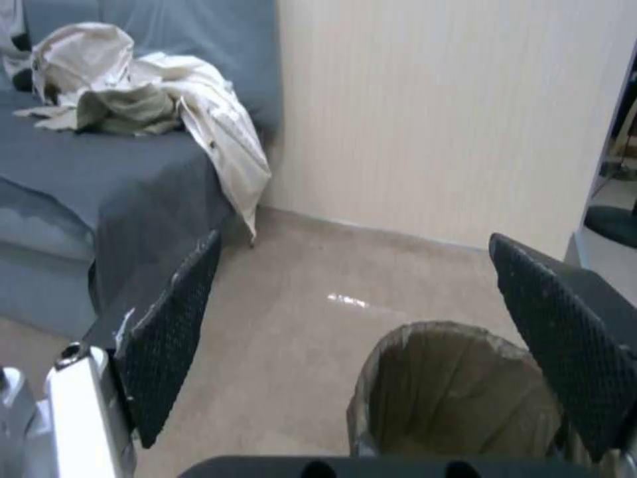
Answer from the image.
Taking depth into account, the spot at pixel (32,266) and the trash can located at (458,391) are 0.765 metres apart.
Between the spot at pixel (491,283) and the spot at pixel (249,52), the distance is 0.951 metres.
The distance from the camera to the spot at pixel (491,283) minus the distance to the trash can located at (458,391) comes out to 0.628 metres.
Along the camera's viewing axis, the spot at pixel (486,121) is 1.080 metres out.
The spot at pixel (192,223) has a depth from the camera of 0.794 metres.
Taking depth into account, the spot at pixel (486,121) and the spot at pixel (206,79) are 0.904 metres apart.
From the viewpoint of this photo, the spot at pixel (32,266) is 0.620 metres away.
